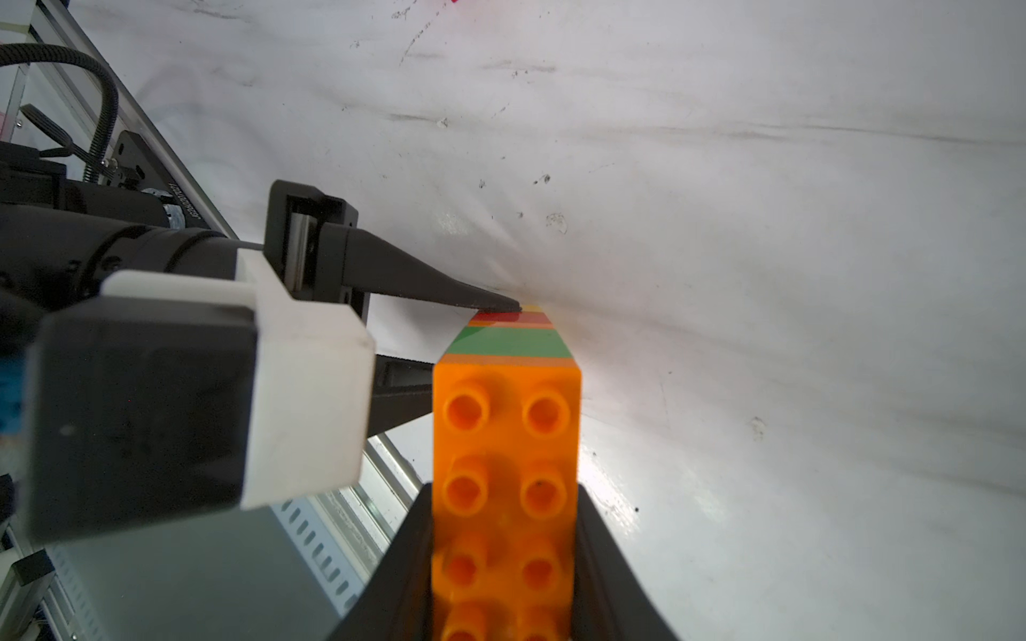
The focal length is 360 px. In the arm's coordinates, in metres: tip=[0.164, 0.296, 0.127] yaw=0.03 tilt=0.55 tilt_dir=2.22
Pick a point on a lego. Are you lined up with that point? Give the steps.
Lego: at (507, 375)
Going straight down, the gripper lands at: (503, 511)
Offset right in the image ≈ 0.007 m
Offset up in the image ≈ 0.038 m
Image right, in the arm's axes = (cos(yaw), sin(yaw)) = (cos(0.03), sin(0.03)) = (1.000, 0.030)
Image up, in the arm's axes = (-sin(yaw), cos(yaw)) = (-0.030, 1.000)
Move = offset right × image right + offset up × image up = 0.007 × (1.000, 0.030) + 0.038 × (-0.030, 1.000) = (0.006, 0.038) m
New position = tip + move = (0.164, 0.296) + (0.006, 0.038) = (0.170, 0.334) m
Length of the move = √(0.006² + 0.038²) = 0.038 m
Lined up (within 0.02 m)? 0.038 ≥ 0.02, so no
